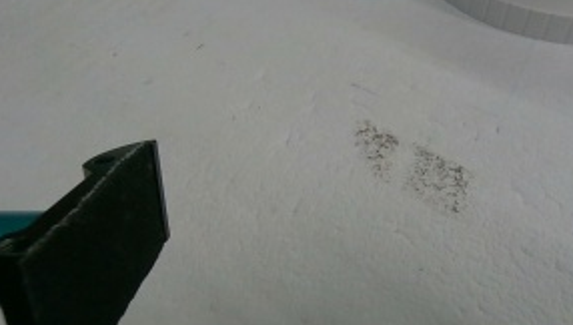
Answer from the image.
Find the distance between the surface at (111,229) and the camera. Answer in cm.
The depth of the surface at (111,229) is 8 centimeters.
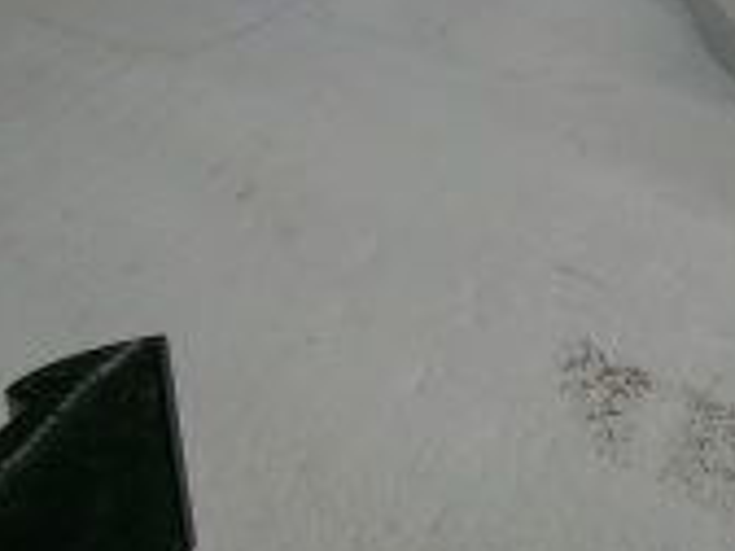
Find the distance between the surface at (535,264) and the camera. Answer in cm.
The depth of the surface at (535,264) is 21 centimeters.
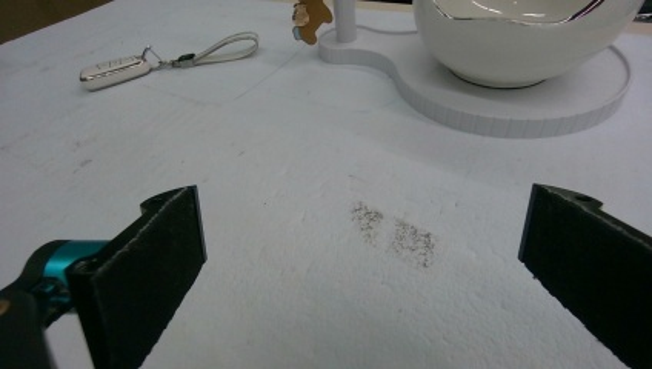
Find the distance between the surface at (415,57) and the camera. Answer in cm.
The depth of the surface at (415,57) is 28 centimeters.
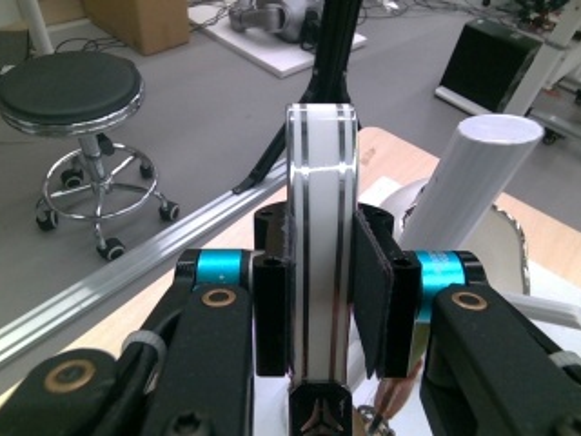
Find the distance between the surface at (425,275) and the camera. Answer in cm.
The depth of the surface at (425,275) is 8 centimeters.
